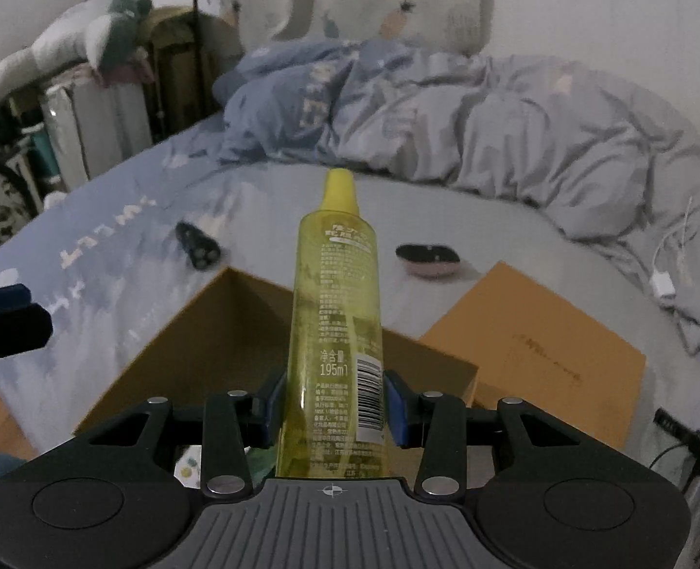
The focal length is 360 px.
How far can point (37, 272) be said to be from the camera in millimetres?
552

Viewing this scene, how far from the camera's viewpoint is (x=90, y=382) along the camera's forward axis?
0.40 metres

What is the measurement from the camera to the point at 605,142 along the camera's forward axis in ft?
2.25

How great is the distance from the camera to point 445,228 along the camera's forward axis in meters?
0.70

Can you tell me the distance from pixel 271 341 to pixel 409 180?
21.54 inches

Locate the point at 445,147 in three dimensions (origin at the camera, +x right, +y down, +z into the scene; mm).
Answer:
(225, -319, 794)

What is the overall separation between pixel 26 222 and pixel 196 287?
4.624 ft

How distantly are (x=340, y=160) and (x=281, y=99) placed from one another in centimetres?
24.0

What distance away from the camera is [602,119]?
0.69 metres

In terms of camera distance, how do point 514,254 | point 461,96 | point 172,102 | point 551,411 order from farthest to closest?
1. point 172,102
2. point 461,96
3. point 514,254
4. point 551,411

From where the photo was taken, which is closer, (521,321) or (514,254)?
(521,321)

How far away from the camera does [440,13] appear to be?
3.213 feet

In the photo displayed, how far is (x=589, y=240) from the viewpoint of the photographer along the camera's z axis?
27.13 inches

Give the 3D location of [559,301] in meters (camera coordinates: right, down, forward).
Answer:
(0.320, 0.024, 0.492)

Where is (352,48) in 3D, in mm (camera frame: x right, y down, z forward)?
(16, -824, 1085)

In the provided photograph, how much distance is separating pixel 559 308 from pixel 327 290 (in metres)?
0.46

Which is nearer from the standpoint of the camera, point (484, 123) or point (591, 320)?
point (591, 320)

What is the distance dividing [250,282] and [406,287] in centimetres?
26.1

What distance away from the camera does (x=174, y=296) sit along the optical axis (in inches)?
20.75

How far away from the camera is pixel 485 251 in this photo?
65.4 cm

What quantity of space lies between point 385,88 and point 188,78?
3.210ft

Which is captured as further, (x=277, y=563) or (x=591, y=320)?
(x=591, y=320)

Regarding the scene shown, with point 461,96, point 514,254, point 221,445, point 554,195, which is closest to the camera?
point 221,445
